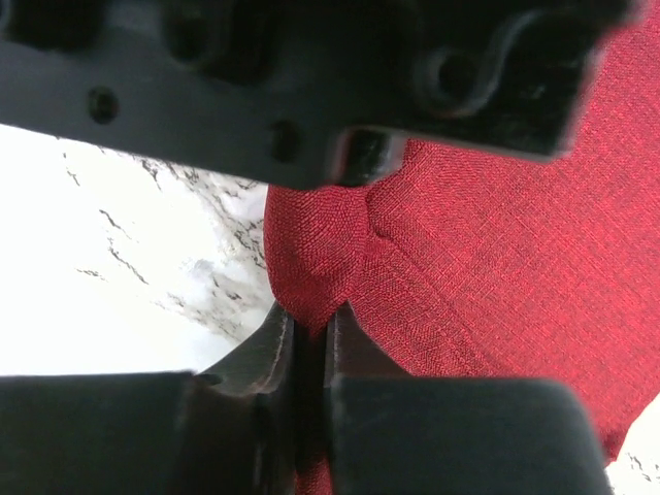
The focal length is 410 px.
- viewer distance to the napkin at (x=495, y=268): 0.162m
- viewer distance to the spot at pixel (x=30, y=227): 0.137m
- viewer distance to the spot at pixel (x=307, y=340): 0.119m
